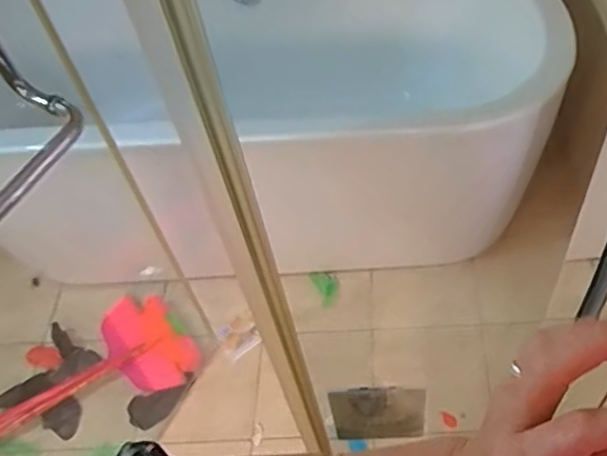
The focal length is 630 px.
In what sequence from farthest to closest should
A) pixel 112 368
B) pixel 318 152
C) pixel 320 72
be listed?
pixel 320 72, pixel 112 368, pixel 318 152

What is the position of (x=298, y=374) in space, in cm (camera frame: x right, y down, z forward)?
(-0.3, 10.4, 44.6)

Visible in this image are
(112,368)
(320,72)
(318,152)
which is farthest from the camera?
(320,72)

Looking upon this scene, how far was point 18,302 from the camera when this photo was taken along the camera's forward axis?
6.331 feet

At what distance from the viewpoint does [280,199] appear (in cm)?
161.0

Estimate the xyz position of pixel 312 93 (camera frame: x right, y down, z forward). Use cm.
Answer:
(3.6, -39.9, 192.0)

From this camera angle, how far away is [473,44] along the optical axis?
1.73 meters

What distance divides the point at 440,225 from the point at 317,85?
1.864 feet

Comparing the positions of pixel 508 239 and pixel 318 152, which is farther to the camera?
pixel 508 239

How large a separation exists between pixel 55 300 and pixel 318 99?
95.0 centimetres

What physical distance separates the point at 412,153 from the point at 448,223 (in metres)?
0.25

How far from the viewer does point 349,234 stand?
1710 mm

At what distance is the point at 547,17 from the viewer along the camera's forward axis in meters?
1.58

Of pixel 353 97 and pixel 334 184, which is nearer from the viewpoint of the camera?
pixel 334 184

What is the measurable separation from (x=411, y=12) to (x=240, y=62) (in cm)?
51.4

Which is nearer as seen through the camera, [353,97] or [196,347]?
[196,347]

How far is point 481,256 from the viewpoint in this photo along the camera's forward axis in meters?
1.73

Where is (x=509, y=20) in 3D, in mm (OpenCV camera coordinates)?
(547, -550, 1634)

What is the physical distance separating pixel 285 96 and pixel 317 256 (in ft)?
1.68

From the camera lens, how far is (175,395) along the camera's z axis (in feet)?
5.48

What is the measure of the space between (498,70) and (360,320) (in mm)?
806

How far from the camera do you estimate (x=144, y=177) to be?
1.64 metres

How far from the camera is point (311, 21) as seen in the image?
1806 millimetres
